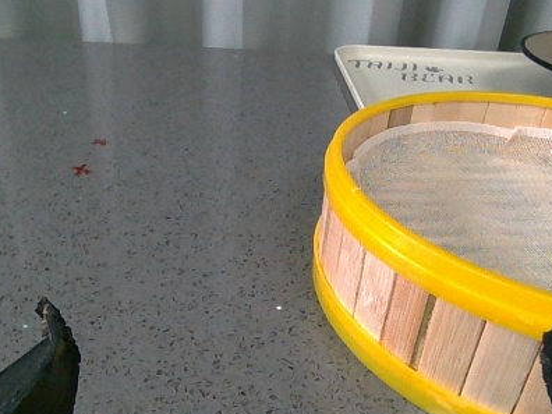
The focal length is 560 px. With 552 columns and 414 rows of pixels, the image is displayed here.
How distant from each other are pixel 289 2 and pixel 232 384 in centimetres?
56.2

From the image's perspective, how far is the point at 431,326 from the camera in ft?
0.656

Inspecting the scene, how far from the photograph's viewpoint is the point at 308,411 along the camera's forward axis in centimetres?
21.1

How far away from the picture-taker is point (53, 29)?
0.689m

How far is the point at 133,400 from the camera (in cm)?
21.0

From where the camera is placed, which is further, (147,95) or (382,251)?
(147,95)

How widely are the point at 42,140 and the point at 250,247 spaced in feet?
0.686

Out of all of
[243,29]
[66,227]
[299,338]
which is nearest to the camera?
[299,338]

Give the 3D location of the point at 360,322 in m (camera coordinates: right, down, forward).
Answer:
(0.035, 0.048, 0.232)

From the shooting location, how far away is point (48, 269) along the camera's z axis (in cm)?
27.8

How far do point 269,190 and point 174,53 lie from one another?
34.8 cm

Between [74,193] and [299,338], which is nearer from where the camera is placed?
[299,338]

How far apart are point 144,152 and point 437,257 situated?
0.268 metres

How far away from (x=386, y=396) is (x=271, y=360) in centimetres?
4.9

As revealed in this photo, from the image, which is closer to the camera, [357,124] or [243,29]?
[357,124]

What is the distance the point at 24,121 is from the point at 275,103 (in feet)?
0.705

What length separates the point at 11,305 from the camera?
252 mm

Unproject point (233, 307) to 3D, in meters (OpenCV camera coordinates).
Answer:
(-0.020, 0.048, 0.262)

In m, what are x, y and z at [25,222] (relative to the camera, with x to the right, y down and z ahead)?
(-0.145, 0.009, 0.316)

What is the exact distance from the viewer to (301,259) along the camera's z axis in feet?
0.979

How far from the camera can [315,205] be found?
351mm

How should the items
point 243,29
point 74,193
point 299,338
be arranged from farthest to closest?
1. point 243,29
2. point 74,193
3. point 299,338

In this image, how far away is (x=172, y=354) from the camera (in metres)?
0.232
